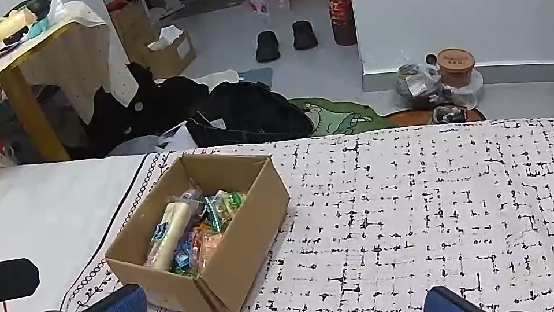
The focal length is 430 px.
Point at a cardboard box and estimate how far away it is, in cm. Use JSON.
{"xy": [215, 294], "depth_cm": 45.2}
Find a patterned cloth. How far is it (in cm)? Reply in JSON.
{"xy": [533, 216], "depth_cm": 47.1}
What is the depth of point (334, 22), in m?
1.917
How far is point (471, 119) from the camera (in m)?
1.271
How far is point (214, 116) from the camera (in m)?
1.341
